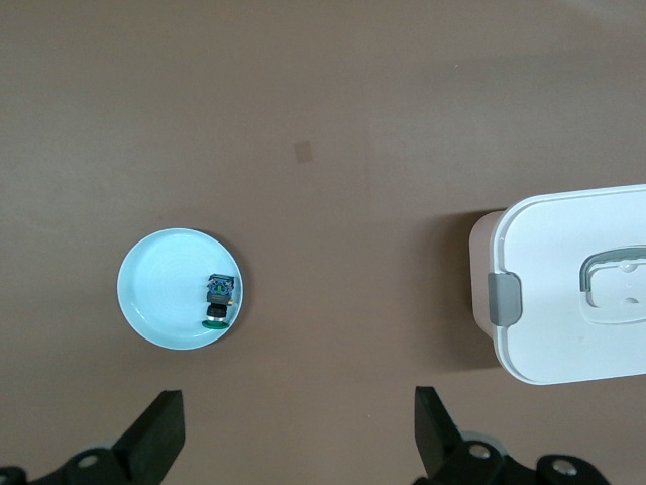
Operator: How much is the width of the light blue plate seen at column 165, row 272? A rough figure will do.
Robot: 18 cm
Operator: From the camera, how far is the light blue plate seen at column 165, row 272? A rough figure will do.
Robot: 59 cm
